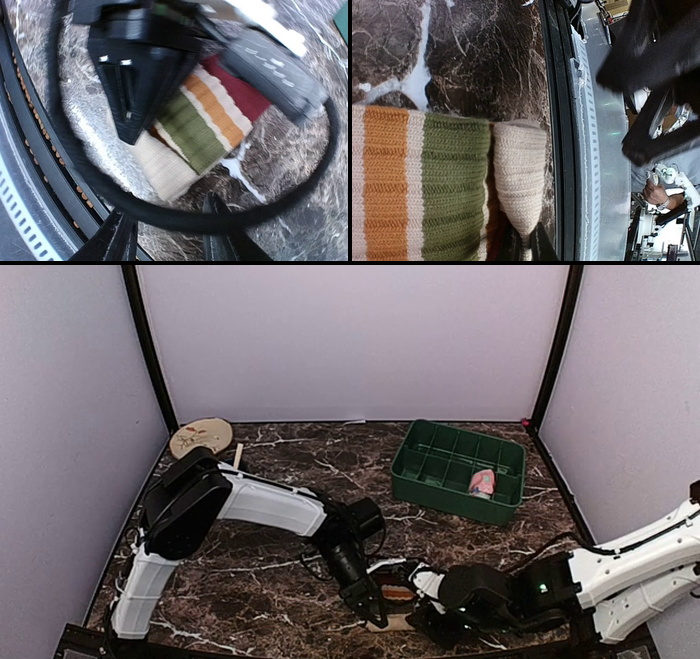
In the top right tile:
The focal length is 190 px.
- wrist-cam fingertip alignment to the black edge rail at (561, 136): 3.5 centimetres right, 1.0 centimetres up.
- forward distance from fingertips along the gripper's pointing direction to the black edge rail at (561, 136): 9.4 centimetres.
